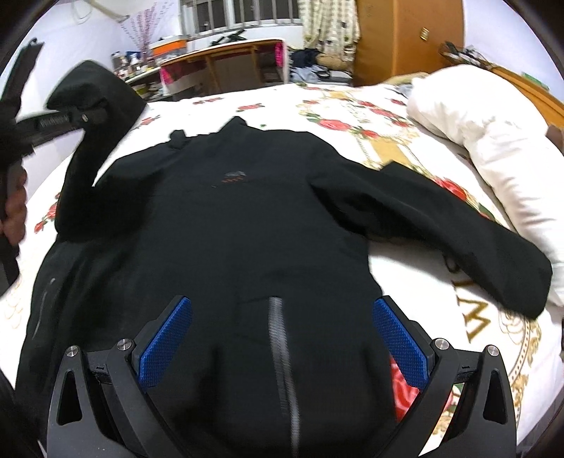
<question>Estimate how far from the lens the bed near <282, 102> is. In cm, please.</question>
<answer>Maybe 71.2 centimetres.</answer>
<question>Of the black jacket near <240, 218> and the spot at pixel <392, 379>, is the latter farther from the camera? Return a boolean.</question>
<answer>false</answer>
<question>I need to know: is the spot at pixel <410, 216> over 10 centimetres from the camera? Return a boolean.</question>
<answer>true</answer>
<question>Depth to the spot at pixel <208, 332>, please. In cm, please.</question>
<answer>Looks like 14.7 centimetres.</answer>
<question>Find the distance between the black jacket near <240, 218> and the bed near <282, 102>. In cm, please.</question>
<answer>Best guess: 68.0 centimetres.</answer>
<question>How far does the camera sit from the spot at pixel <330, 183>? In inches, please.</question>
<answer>Around 9.4 inches.</answer>
